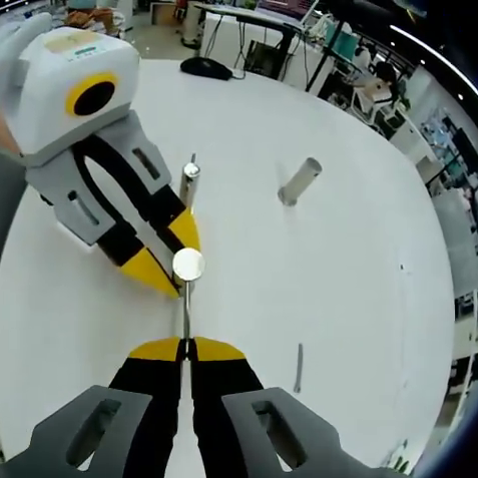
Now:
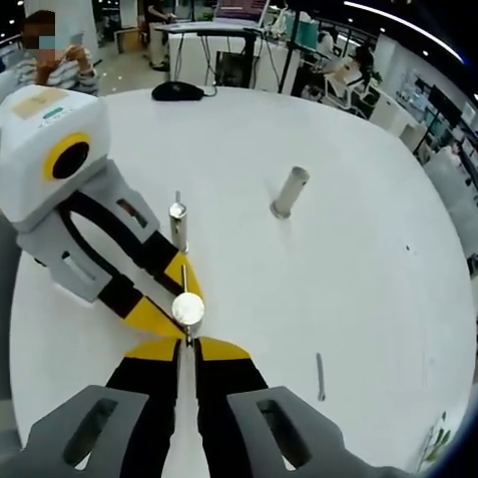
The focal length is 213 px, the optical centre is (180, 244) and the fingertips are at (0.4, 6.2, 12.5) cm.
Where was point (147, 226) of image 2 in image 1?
[159, 179]
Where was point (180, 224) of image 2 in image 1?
[191, 184]
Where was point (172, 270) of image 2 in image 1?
[176, 226]
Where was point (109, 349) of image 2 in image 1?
[100, 298]
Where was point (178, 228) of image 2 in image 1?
[189, 187]
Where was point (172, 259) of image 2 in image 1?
[178, 215]
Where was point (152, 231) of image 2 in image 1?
[163, 185]
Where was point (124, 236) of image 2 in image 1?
[134, 186]
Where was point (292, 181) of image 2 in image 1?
[305, 171]
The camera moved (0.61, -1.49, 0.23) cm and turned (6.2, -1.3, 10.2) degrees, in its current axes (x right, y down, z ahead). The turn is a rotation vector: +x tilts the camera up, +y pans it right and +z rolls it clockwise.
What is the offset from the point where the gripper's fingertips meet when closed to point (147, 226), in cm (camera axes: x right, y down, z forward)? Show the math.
Match in image 1: (159, 179)
Lens distortion: too large to triangulate
Estimated depth ~ 14.4 cm
Right of the camera = (x - centre x) * depth / focal length = (147 - 180) * 14.4 / 213 = -2.2 cm
Down from the camera = (y - centre y) * depth / focal length = (226 - 244) * 14.4 / 213 = -1.2 cm
From the fingertips = (right, down, depth) - fingertips = (-2.2, -1.2, 14.4) - (0.4, 6.2, 12.5) = (-2.6, -7.4, 1.9) cm
Between the fingers? no
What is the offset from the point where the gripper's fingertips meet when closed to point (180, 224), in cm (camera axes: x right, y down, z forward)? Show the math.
Match in image 1: (191, 184)
Lens distortion: too large to triangulate
Estimated depth ~ 16.3 cm
Right of the camera = (x - centre x) * depth / focal length = (180 - 180) * 16.3 / 213 = 0.0 cm
Down from the camera = (y - centre y) * depth / focal length = (224 - 244) * 16.3 / 213 = -1.5 cm
From the fingertips = (right, down, depth) - fingertips = (0.0, -1.5, 16.3) - (0.4, 6.2, 12.5) = (-0.4, -7.7, 3.8) cm
Between the fingers? no
